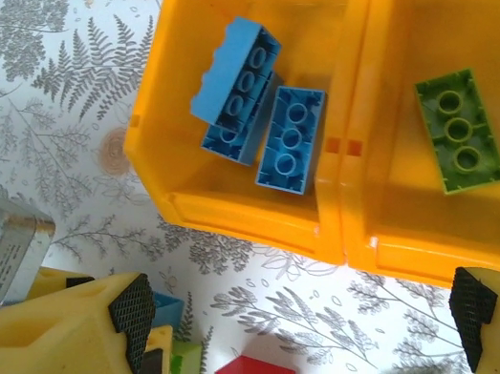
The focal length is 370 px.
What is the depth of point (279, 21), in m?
0.272
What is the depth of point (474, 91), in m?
0.196
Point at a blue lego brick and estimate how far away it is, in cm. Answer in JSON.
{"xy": [238, 74], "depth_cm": 21.9}
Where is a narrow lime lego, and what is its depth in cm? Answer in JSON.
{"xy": [469, 159], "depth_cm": 19.4}
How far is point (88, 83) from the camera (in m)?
0.332
